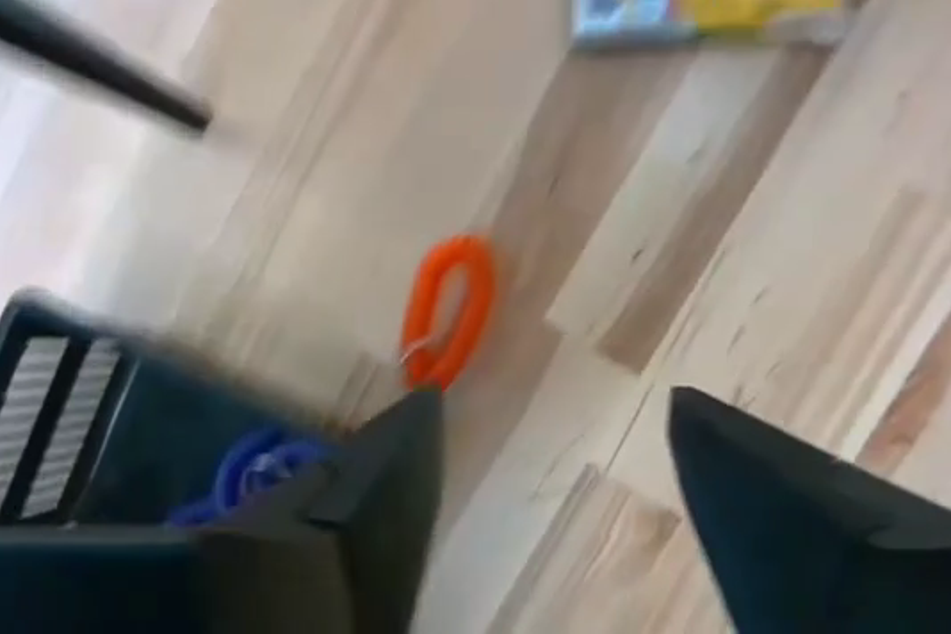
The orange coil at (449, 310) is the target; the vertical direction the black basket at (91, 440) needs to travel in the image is up.
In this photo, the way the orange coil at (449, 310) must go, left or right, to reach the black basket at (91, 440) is left.
